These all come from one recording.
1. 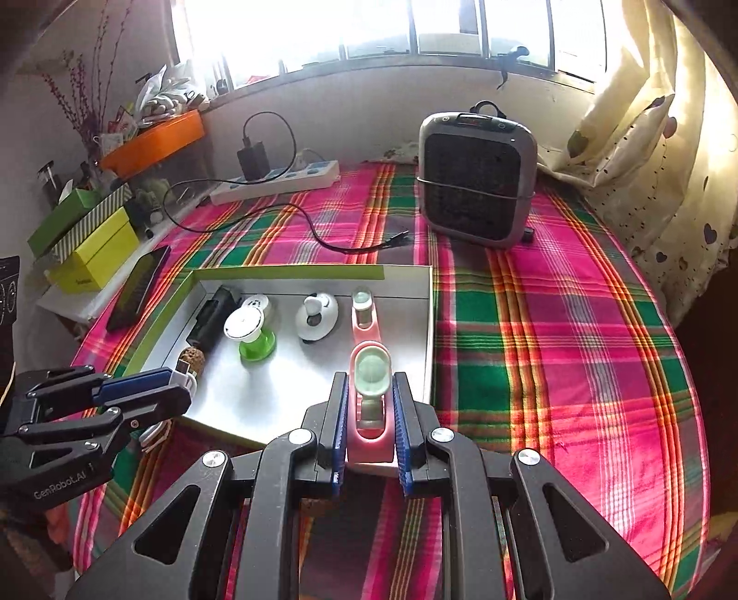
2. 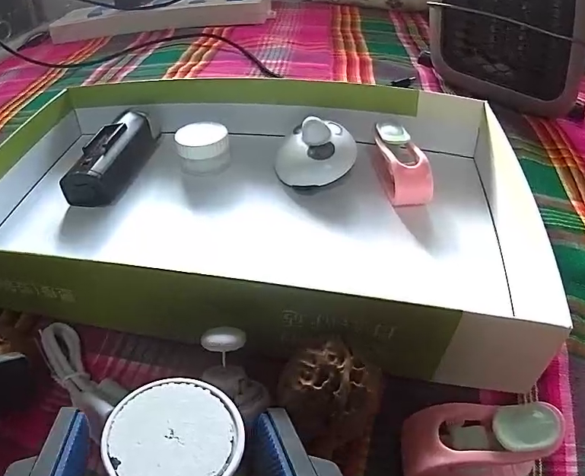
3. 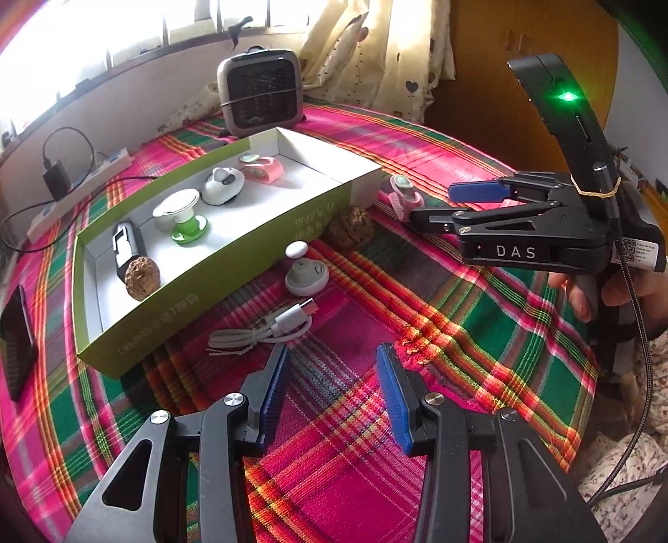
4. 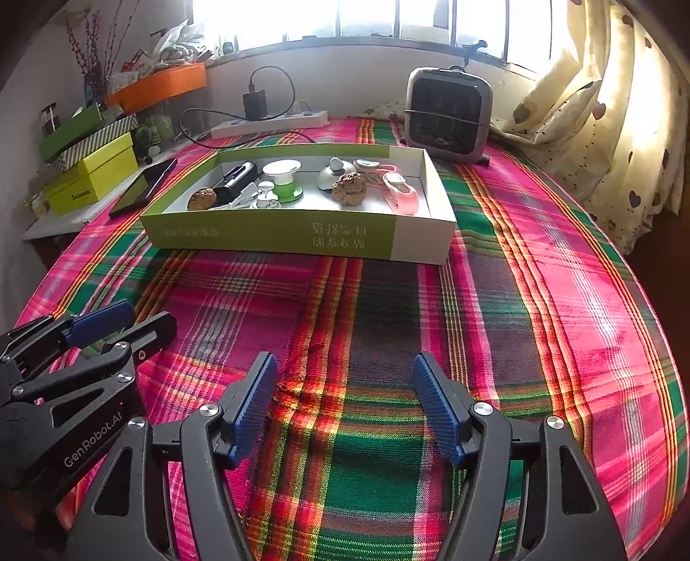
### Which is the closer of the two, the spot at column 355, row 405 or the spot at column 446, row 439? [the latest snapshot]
the spot at column 446, row 439

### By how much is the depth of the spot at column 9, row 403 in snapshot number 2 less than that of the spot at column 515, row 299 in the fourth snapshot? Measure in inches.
1.3in

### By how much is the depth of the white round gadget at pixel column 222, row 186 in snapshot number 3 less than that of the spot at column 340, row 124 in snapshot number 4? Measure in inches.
10.5in

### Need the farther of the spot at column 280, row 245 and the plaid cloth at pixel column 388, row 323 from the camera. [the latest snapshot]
the spot at column 280, row 245

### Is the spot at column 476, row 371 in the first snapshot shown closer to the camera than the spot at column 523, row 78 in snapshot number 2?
yes

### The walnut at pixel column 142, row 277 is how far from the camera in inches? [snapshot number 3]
5.1in

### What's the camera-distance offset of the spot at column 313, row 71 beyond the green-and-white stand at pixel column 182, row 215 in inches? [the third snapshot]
12.2in

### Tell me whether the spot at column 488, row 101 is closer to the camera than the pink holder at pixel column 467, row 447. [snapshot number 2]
no

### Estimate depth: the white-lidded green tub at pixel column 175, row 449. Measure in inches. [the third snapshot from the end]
3.7in

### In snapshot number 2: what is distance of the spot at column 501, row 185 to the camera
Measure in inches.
7.7in

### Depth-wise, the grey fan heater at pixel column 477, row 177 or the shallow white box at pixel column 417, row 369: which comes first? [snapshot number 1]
the shallow white box

